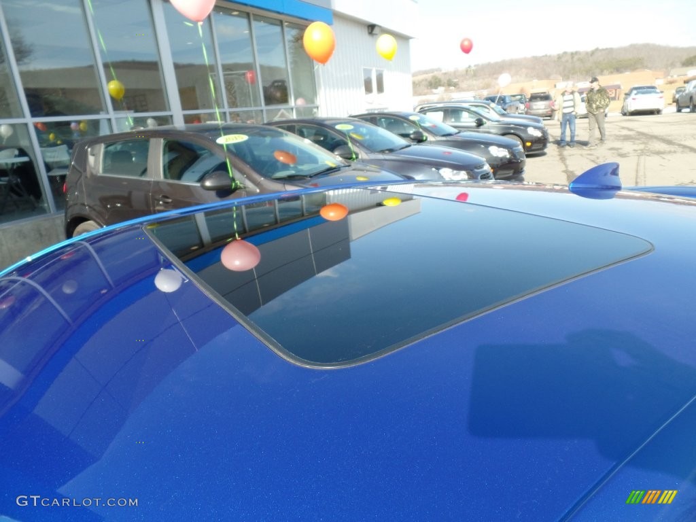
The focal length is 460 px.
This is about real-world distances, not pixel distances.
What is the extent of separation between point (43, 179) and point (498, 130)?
32.9 feet

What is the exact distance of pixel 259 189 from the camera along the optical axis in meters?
3.99

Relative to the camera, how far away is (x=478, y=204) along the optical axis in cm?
184

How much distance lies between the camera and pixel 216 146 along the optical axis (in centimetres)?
418

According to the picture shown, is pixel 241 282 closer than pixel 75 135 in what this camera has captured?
Yes

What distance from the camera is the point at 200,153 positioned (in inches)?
167

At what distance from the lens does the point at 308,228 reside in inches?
66.1

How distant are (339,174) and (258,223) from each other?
2.85 metres

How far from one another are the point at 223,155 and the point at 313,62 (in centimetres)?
855

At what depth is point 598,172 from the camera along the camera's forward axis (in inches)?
87.1

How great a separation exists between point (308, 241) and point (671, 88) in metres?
48.9

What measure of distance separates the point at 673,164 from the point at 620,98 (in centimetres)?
3204

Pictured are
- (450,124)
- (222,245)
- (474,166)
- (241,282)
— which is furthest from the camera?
(450,124)

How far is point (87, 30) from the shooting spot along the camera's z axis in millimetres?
6727

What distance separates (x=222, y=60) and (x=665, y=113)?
967 inches

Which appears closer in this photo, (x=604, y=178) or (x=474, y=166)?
(x=604, y=178)

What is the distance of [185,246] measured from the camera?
1605 millimetres

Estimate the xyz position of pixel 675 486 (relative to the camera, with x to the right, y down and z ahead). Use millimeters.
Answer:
(474, 326, 670)

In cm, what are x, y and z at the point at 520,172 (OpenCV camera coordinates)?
(311, -159, 839)

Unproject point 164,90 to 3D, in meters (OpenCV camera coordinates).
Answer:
(-3.15, -2.92, 7.96)

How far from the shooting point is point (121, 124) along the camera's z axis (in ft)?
23.7

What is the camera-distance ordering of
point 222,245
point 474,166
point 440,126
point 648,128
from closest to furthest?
point 222,245 < point 474,166 < point 440,126 < point 648,128

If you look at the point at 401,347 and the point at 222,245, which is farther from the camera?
the point at 222,245
